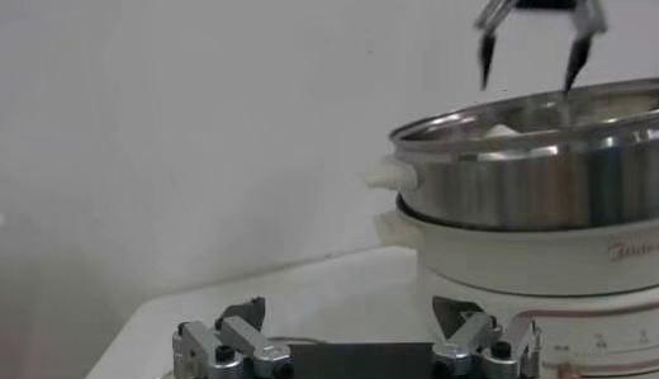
1. From where the camera sits, does the steamer near (579, 185) lie nearer than the surface at (185, 134)?
Yes
2. From where the camera sits, does the surface at (331, 254) lie nearer than the surface at (515, 307)?
No
3. From where the camera sits, does the surface at (568, 89) lie nearer than the surface at (517, 167)?
No
4. What's the distance to the surface at (52, 345) from the camera position in cm?
71.4 centimetres
5. does the camera sit more than 30 centimetres from the surface at (308, 218)
Yes
6. Say how far the surface at (52, 345) is from the steamer near (579, 185). I need it in cm.
83.5 centimetres
